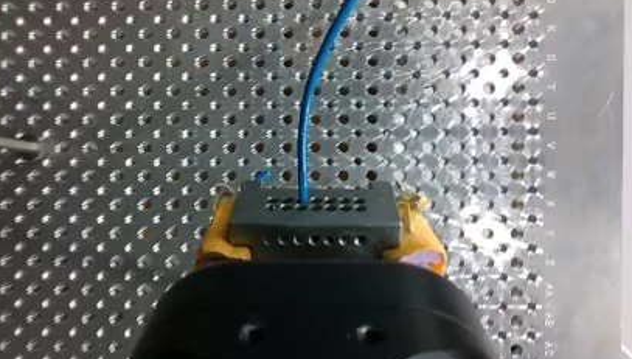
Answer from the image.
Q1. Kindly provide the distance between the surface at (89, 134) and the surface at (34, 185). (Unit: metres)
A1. 0.054

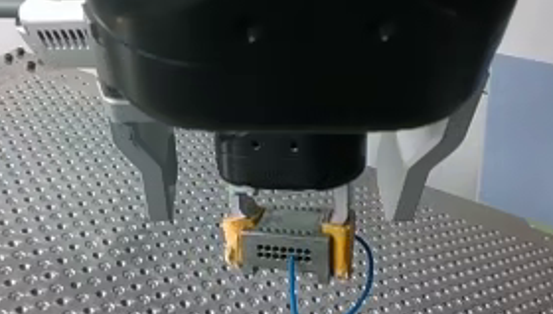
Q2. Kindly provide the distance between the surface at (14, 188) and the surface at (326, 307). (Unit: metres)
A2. 0.291

